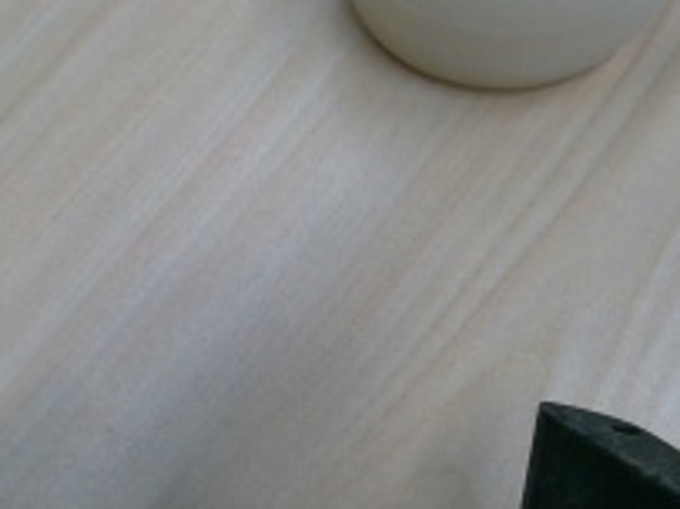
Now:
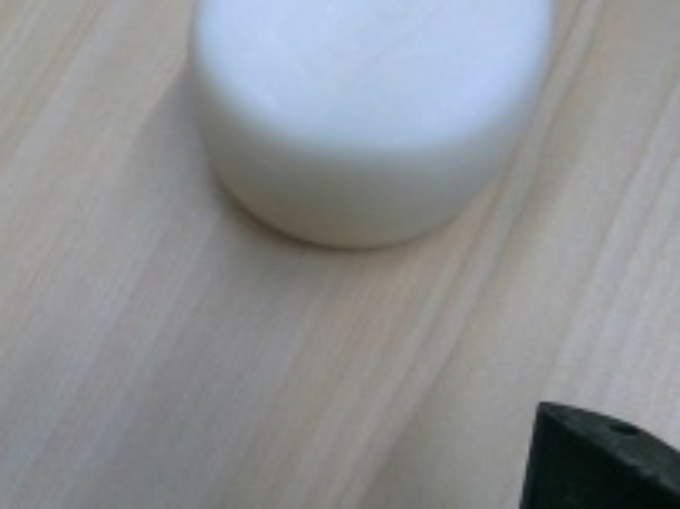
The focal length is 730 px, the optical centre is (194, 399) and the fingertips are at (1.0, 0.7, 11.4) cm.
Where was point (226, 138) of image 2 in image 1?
out of view
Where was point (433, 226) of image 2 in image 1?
[572, 71]
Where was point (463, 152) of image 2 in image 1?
out of view
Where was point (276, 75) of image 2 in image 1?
out of view
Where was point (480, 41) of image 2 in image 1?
out of view
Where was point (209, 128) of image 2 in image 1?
out of view
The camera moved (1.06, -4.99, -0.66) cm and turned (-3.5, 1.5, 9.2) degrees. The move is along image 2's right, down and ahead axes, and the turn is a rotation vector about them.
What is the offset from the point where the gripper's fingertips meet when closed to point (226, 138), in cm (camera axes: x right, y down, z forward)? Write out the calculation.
Same point in image 1: out of view, so can't triangulate
Depth ≈ 13.4 cm
Right of the camera = (x - centre x) × depth / focal length = (226 - 194) × 13.4 / 730 = 0.6 cm
Down from the camera = (y - centre y) × depth / focal length = (138 - 399) × 13.4 / 730 = -4.8 cm
Offset = (right, down, depth) - fingertips = (0.6, -4.8, 13.4) - (1.0, 0.7, 11.4) = (-0.4, -5.5, 2.0) cm
If I closed now, would that point be between the fingertips? no
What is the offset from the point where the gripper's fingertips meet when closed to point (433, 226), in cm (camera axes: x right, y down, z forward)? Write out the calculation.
Same point in image 1: (572, 71)
Lens distortion: small
Without the rotation = (572, 71) rotated by (3.5, -1.5, -9.2) degrees = (498, -36)
Parallax in y = -36 - 226 = -262 px
Pixels from centre = -36 - 399 = -435 px
Depth = (focal length × move down - pixels from centre × move ahead) / parallax = (730 × (-4.99) - (-435) × (-0.66)) / (-262) = (-3642.7 - 287.1) / (-262) = -3929.8 / (-262) = 15.0 cm
Right of the camera = (x - centre x) × depth / focal length = (433 - 194) × 15.0 / 730 = 4.9 cm
Down from the camera = (y - centre y) × depth / focal length = (226 - 399) × 15.0 / 730 = -3.6 cm
Offset = (right, down, depth) - fingertips = (4.9, -3.6, 15.0) - (1.0, 0.7, 11.4) = (3.9, -4.3, 3.6) cm
If I closed now, would that point be between the fingertips? no
